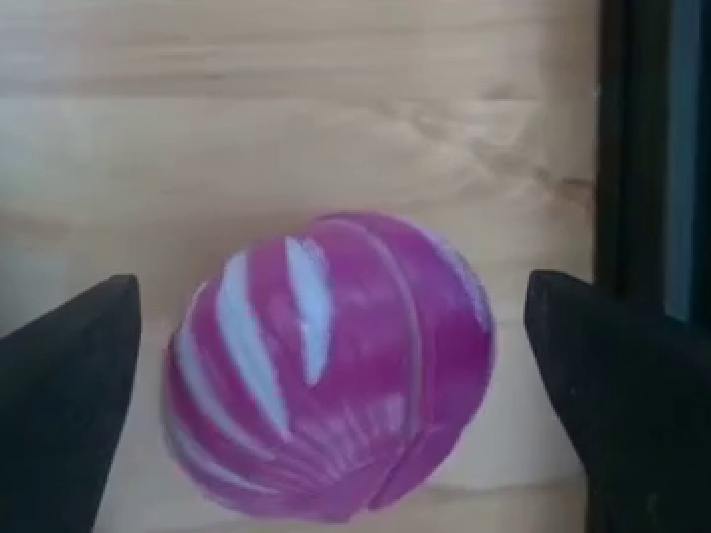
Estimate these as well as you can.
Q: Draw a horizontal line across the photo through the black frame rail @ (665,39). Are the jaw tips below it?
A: Yes.
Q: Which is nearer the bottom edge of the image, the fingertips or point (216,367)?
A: Point (216,367) is closer to the bottom edge than the fingertips.
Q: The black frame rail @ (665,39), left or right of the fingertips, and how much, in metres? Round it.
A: About 0.07 m to the right.
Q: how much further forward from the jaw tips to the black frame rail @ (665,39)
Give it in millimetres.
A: Approx. 32 mm.
